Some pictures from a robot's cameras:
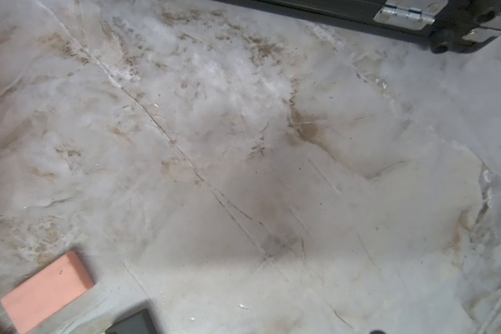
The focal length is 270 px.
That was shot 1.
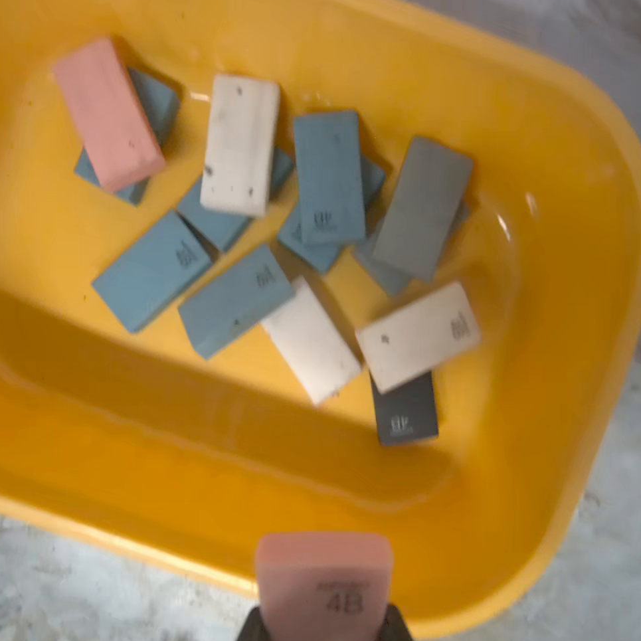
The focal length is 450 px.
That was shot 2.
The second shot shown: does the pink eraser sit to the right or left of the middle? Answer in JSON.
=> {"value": "left"}
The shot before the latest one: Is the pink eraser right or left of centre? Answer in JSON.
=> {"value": "left"}
